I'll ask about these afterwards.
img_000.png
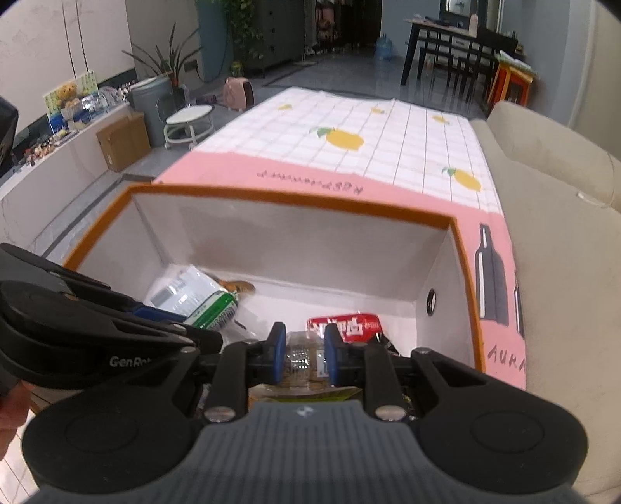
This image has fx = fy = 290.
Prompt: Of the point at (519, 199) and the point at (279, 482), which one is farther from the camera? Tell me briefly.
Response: It would be the point at (519, 199).

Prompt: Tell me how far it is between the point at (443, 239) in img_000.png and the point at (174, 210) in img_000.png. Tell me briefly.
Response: It's about 9.3 inches.

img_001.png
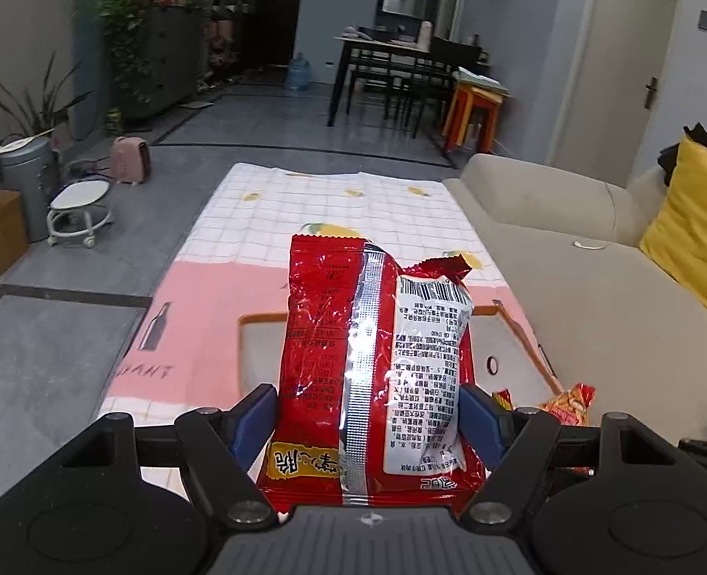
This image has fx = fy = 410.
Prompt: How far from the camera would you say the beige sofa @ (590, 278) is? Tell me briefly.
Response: Its depth is about 30.6 inches.

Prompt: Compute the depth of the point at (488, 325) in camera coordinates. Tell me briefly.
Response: Somewhere near 18.2 inches.

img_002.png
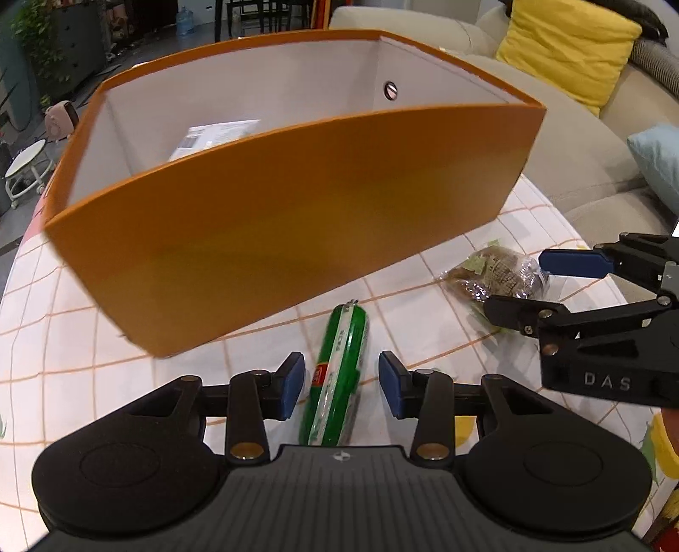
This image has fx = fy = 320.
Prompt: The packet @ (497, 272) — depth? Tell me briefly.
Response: The camera is 7.1 inches from the packet @ (497, 272).

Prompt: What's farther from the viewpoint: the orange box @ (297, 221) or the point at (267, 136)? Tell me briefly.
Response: I think the orange box @ (297, 221).

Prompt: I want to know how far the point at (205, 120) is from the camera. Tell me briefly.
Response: Close to 10.3 inches.

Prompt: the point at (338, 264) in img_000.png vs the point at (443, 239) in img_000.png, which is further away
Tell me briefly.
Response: The more distant is the point at (338, 264) in img_000.png.

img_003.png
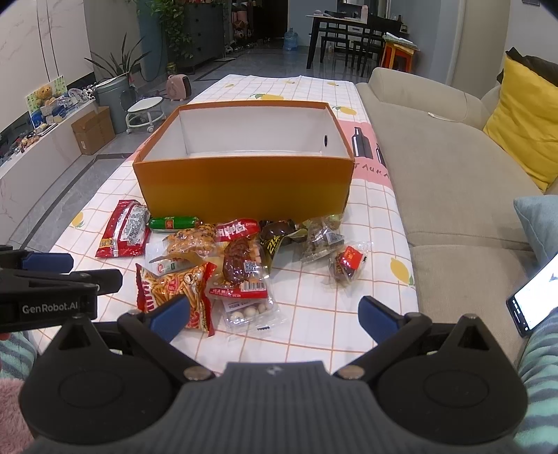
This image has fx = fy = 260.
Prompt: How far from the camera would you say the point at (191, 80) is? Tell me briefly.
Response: Depth: 95.3 inches.

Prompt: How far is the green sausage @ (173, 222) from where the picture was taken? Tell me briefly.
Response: Depth: 14.2 inches.

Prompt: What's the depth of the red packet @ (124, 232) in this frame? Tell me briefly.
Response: Roughly 13.5 inches.

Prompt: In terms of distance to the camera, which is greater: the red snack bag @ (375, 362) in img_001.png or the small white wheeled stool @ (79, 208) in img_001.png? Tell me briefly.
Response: That would be the small white wheeled stool.

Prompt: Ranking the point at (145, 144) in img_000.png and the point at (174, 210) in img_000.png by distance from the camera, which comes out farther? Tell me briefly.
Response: The point at (145, 144) in img_000.png is farther.

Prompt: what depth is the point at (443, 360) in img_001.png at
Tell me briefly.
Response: That's 5.6 inches.

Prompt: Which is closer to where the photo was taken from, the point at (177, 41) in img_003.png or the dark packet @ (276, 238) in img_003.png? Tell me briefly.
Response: Looks like the dark packet @ (276, 238) in img_003.png.

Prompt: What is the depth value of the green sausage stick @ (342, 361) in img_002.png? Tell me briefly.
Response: 5.7 inches, roughly.

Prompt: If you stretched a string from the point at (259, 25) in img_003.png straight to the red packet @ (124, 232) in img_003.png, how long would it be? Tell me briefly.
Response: Somewhere around 239.0 inches.

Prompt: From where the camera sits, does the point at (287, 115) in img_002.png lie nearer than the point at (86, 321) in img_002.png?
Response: no

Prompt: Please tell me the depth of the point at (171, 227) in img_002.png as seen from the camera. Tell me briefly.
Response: Maybe 4.1 inches.

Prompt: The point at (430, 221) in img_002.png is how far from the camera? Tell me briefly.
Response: Roughly 7.8 inches from the viewpoint.

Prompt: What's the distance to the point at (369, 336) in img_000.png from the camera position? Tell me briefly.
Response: The point at (369, 336) in img_000.png sits about 9.5 inches away.

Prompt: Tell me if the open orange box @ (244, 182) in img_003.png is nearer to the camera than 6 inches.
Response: no

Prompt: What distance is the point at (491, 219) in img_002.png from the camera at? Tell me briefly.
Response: Close to 9.9 inches.

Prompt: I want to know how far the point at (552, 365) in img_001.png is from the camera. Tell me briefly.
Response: About 22.2 inches.

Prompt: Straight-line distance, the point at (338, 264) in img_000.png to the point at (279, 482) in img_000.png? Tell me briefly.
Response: Roughly 9.0 inches.

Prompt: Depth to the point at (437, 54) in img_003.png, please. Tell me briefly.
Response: About 63.8 inches from the camera.

